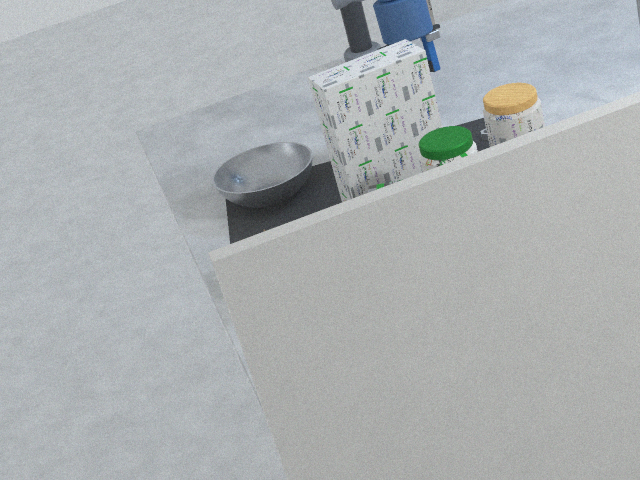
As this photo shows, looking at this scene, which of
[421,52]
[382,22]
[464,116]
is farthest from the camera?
[464,116]

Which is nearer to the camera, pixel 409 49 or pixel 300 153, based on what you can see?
pixel 409 49

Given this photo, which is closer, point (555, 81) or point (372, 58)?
point (372, 58)

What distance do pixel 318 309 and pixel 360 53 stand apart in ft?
3.755

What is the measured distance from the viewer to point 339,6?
2157 millimetres

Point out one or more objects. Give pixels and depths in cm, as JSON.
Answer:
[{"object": "bowl", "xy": [264, 174], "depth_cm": 191.8}]

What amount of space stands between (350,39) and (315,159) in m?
0.348

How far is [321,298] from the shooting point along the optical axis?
1.127m

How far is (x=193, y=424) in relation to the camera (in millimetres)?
2861

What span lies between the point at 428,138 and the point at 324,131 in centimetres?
18.3

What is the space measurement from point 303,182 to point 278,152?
11.0 centimetres

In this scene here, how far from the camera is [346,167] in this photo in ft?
5.518

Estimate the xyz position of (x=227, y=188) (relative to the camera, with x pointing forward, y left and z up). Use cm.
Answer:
(188.2, 14.3, 7.9)

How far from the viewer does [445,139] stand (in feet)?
5.153

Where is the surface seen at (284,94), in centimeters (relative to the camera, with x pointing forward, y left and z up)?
(221.8, 6.4, 26.4)

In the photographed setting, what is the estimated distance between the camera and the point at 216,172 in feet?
6.166

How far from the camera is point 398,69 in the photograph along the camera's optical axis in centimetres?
165.3

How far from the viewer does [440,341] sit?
1.185 metres
